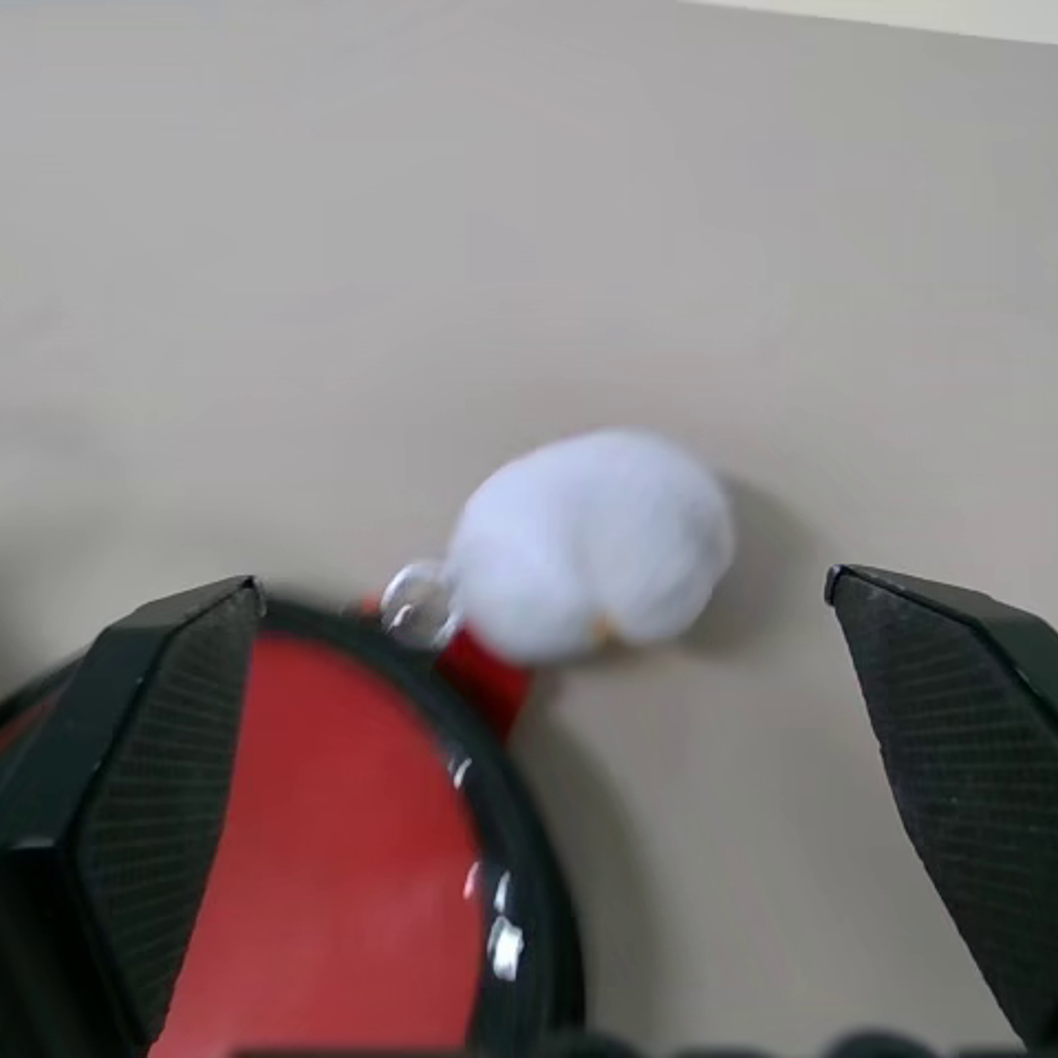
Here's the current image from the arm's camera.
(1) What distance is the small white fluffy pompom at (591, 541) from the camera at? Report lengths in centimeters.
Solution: 19.9 centimeters
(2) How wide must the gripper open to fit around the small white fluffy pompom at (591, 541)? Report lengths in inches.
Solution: 2.0 inches
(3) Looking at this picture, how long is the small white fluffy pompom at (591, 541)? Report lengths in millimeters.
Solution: 74 millimeters
